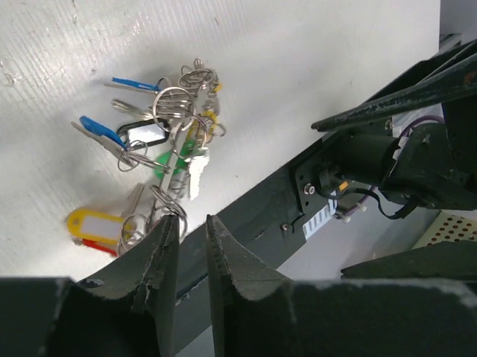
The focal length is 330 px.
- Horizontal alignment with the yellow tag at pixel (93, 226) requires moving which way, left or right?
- Left.
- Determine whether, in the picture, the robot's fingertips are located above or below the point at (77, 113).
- Below.
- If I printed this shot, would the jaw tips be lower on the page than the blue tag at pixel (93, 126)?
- Yes.
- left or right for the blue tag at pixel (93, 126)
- Left.
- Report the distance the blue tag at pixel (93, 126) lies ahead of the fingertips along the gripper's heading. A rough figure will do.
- 11 centimetres.
